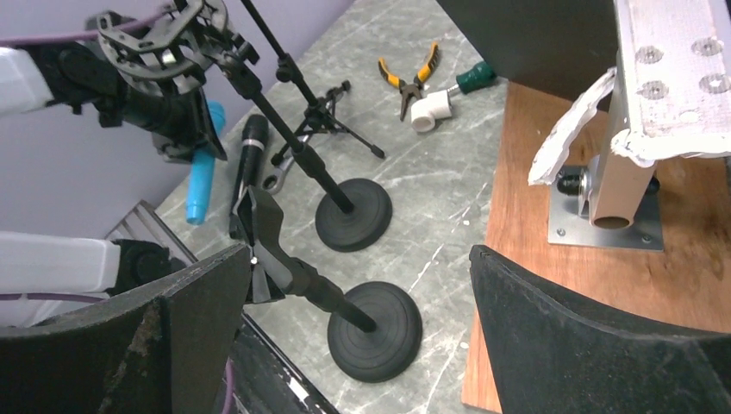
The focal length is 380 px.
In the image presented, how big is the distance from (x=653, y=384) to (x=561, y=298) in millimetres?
35

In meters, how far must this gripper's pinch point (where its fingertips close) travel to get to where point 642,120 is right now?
0.13

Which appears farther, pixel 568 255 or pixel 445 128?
pixel 445 128

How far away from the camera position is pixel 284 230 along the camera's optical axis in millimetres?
551

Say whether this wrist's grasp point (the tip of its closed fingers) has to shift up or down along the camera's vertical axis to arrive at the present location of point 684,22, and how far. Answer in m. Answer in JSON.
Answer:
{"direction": "up", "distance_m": 0.100}

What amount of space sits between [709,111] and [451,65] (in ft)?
1.63

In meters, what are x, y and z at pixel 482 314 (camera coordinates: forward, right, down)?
(0.131, 0.039, 0.038)

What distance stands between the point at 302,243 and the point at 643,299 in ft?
1.30

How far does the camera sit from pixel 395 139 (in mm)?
566

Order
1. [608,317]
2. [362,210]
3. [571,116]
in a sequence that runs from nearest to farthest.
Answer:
1. [608,317]
2. [571,116]
3. [362,210]

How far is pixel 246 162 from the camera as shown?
24.17 inches

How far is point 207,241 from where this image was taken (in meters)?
0.60

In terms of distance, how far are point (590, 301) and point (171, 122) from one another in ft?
1.80

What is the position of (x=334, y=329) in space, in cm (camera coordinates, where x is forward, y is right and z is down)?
(42.9, -4.4, 14.3)

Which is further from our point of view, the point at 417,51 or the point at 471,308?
the point at 417,51

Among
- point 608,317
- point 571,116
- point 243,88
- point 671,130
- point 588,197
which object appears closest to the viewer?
point 608,317

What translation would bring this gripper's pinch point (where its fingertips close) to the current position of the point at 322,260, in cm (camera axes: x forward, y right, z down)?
(35.0, -6.0, 5.5)

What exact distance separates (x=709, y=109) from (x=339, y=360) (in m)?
0.38

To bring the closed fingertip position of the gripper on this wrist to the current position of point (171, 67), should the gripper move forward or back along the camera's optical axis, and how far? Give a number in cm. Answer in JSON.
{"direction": "forward", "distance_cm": 14.9}

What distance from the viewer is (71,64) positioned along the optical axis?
0.36 m

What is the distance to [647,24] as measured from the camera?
17.2 cm

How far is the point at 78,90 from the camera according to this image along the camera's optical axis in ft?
1.25

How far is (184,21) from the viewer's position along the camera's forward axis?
0.961ft

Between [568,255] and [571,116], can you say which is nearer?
[571,116]

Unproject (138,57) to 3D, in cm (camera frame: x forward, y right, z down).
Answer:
(29.2, -18.4, -11.7)

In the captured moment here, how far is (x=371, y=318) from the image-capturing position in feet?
1.33
